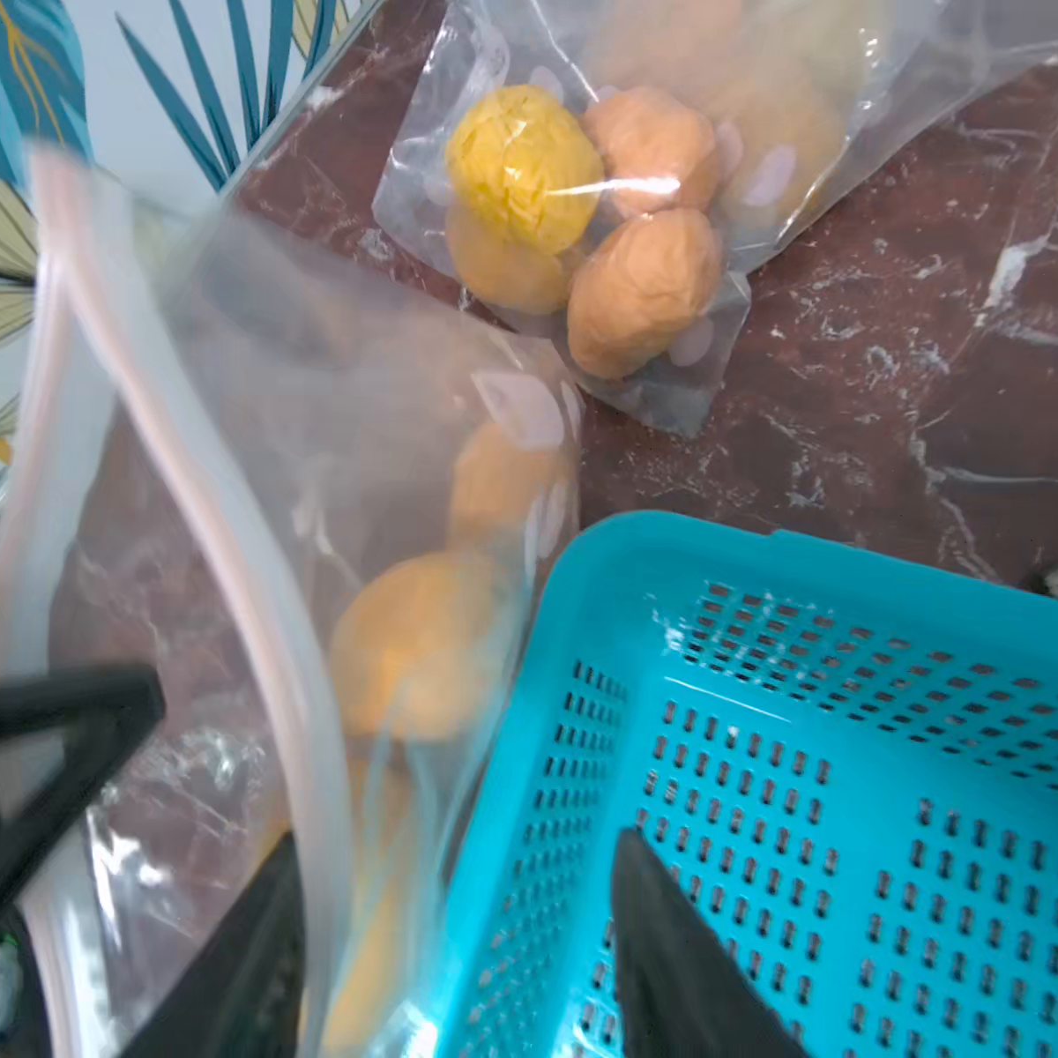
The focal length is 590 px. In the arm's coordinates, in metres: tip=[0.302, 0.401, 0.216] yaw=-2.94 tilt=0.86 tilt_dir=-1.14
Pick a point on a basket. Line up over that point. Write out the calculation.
Basket: pixel (976, 802)
Spot straight below the gripper: (554, 809)
Gap right in the image ≈ 0.157 m
Gap up in the image ≈ 0.002 m
Image right, in the arm's axes = (cos(yaw), sin(yaw)) = (cos(-2.94), sin(-2.94)) = (-0.980, -0.200)
Image up, in the arm's axes = (-sin(yaw), cos(yaw)) = (0.200, -0.980)
Move = gap right · image right + gap up · image up = 0.157 · (-0.980, -0.200) + 0.002 · (0.200, -0.980) = (-0.153, -0.033) m
Target = tip + move = (0.302, 0.401) + (-0.153, -0.033) = (0.149, 0.368) m
Length of the move = √((-0.153)² + (-0.033)²) = 0.157 m
Lined up to begin with (within 0.02 m)? 0.157 ≥ 0.02, so no
